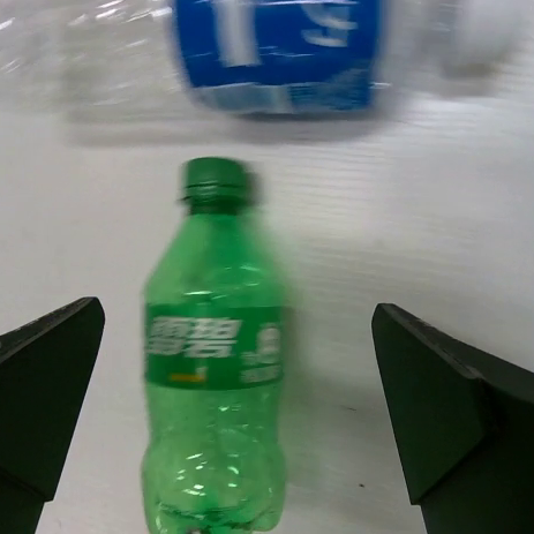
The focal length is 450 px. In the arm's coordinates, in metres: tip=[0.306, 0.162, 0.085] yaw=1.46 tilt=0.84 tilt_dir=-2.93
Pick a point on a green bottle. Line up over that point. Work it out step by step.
Green bottle: at (215, 292)
Going straight down, the gripper lands at: (258, 302)
Offset right in the image: about -0.015 m
Offset up in the image: about 0.004 m
Image right, in the arm's axes = (cos(yaw), sin(yaw)) = (cos(1.46), sin(1.46)) = (0.111, 0.994)
Image up, in the arm's axes = (-sin(yaw), cos(yaw)) = (-0.994, 0.111)
Move = offset right * image right + offset up * image up = -0.015 * (0.111, 0.994) + 0.004 * (-0.994, 0.111) = (-0.006, -0.014) m
Goal = tip + move = (0.306, 0.162) + (-0.006, -0.014) = (0.300, 0.148) m
Length of the move = sqrt((-0.006)^2 + (-0.014)^2) = 0.015 m
Lined up before moving (within 0.02 m)? 0.015 < 0.02, so yes
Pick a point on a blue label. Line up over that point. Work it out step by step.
Blue label: at (269, 46)
Going straight down, the gripper lands at: (258, 302)
Offset right in the image: about 0.007 m
Offset up in the image: about 0.088 m
Image right, in the arm's axes = (cos(yaw), sin(yaw)) = (cos(1.46), sin(1.46)) = (0.111, 0.994)
Image up, in the arm's axes = (-sin(yaw), cos(yaw)) = (-0.994, 0.111)
Move = offset right * image right + offset up * image up = 0.007 * (0.111, 0.994) + 0.088 * (-0.994, 0.111) = (-0.087, 0.017) m
Goal = tip + move = (0.306, 0.162) + (-0.087, 0.017) = (0.219, 0.179) m
Length of the move = sqrt((-0.087)^2 + 0.017^2) = 0.089 m
Lined up before moving (within 0.02 m)? 0.089 >= 0.02, so no
